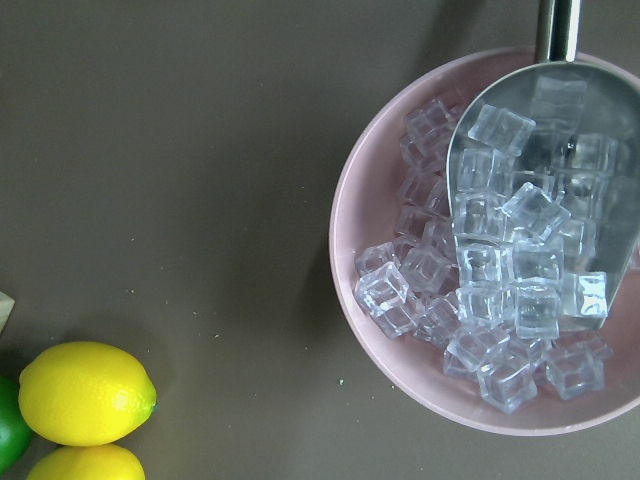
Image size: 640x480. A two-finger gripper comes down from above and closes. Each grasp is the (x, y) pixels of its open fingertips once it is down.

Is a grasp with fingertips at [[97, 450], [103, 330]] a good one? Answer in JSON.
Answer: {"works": true}

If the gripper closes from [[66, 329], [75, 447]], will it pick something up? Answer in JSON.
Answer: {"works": true}

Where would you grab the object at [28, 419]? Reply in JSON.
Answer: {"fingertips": [[90, 450], [96, 330]]}

